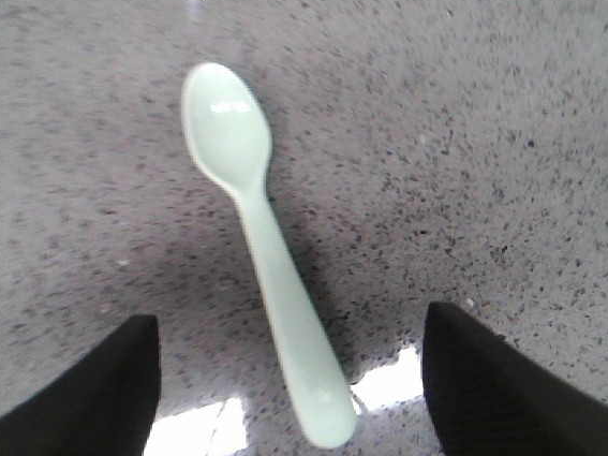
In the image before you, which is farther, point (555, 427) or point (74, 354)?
point (74, 354)

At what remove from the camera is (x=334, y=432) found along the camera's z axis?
21.0cm

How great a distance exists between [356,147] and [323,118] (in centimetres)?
2.0

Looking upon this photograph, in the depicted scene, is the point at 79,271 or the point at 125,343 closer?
the point at 125,343

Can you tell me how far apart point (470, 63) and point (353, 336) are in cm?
13.2

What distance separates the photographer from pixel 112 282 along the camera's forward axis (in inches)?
8.71

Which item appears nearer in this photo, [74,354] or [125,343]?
[125,343]

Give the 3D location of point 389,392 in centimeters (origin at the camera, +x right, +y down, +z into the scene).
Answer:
(3.5, 6.7, 22.2)

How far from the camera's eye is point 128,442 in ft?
0.32

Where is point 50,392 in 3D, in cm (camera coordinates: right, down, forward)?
(-3.9, 2.5, 8.3)

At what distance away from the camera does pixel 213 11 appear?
23.8 centimetres

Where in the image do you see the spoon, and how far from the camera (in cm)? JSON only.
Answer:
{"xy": [264, 250], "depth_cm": 21.6}

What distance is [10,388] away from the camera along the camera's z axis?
0.21 m

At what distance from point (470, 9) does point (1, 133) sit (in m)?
0.22

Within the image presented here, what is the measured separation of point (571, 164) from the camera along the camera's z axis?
0.778 ft

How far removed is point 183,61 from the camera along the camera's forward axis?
0.23 metres

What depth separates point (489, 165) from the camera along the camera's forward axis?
23.5cm

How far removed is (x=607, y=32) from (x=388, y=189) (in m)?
0.12
